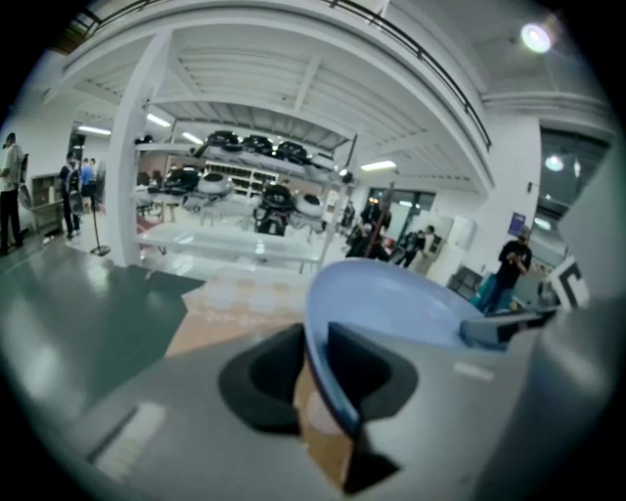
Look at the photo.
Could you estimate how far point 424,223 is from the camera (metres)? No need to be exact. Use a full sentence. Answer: Seen from the camera, point 424,223 lies at a depth of 3.0 m.
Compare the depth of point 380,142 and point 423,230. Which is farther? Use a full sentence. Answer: Of point 380,142 and point 423,230, the one farther from the camera is point 423,230.
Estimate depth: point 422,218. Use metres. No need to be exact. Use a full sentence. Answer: Measured from the camera, point 422,218 is 3.1 m away.
